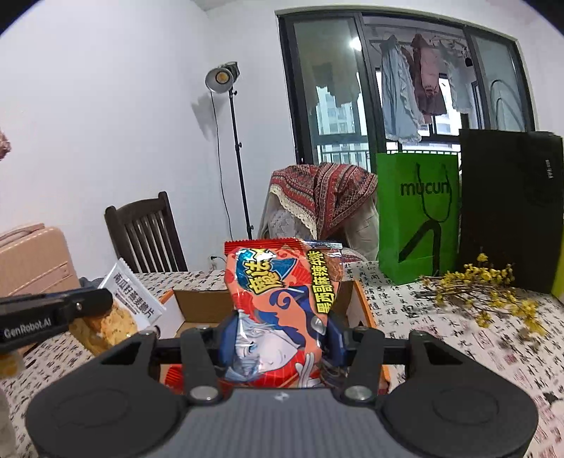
- How far back from the lens is the surface at <105, 443>? I need it in meters. Return JSON.
- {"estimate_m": 0.03}
- Which is further off, the surface at <387, 129> or the surface at <153, 56>? Return JSON.
- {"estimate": "surface at <387, 129>"}
- What's the distance to the surface at <179, 78> from the camera position? I need it in meters. Return JSON.
- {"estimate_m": 1.27}
- Determine the distance from the surface at <387, 129> to the surface at <324, 163>. I need it in meters. Return JSON.
- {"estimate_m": 1.49}
- is the surface at <194, 258> behind the surface at <324, 163> depth-wise
Return JSON.
- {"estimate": true}
